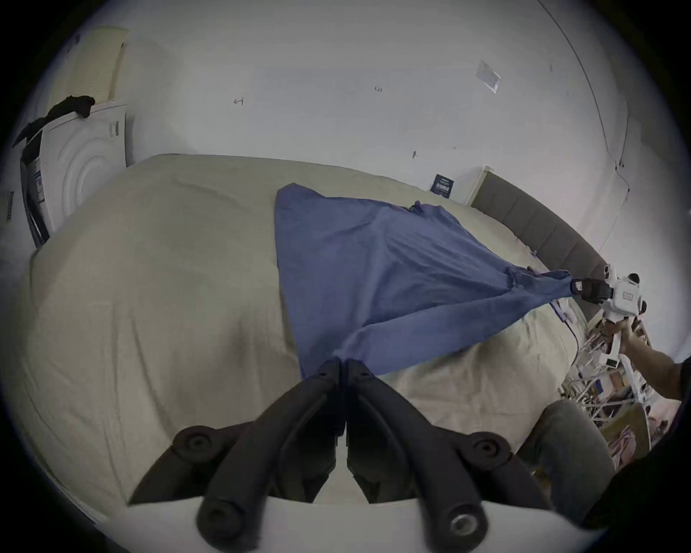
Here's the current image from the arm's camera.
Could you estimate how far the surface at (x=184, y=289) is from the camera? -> 19.9 centimeters.
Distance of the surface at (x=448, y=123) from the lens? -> 89.6 centimeters.
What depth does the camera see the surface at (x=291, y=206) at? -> 38.9 centimeters.
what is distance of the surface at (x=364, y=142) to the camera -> 91.2 centimeters.
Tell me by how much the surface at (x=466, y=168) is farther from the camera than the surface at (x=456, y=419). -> 96.2 centimeters.
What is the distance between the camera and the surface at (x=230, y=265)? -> 24.7 centimeters.
